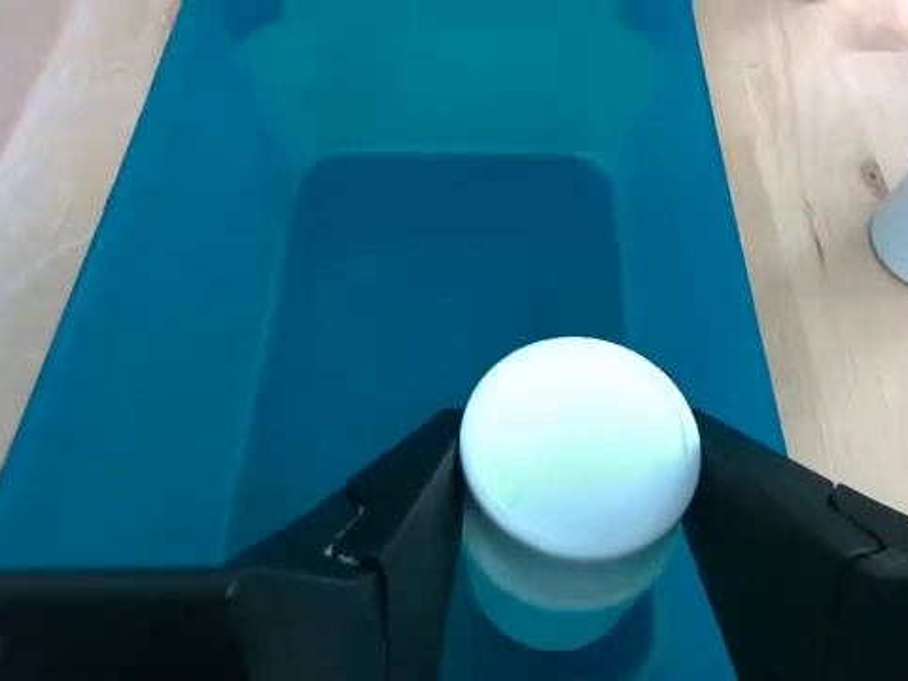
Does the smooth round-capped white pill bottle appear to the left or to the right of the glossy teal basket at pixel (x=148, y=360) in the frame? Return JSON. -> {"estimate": "right"}
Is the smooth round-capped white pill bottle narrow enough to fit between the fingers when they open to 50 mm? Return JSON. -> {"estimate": true}
